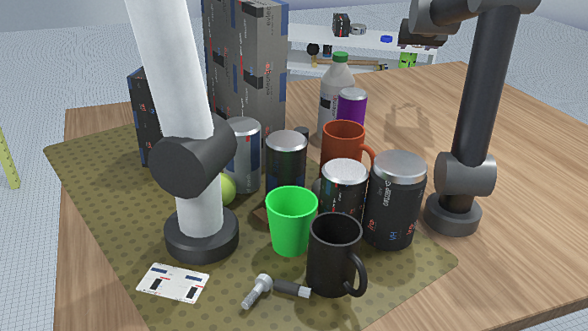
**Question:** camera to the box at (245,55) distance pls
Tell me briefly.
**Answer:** I'd estimate 77.7 cm.

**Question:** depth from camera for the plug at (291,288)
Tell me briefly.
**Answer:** The camera is 59.2 cm from the plug at (291,288).

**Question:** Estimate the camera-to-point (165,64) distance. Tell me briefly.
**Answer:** Estimated at 50.8 cm.

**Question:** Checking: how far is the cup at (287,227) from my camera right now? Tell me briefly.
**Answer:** Its depth is about 62.1 cm.

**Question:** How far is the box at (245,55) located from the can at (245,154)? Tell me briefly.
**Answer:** About 17.4 cm.

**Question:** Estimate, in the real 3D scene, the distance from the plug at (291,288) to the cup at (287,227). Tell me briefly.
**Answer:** It comes to 8.2 cm.

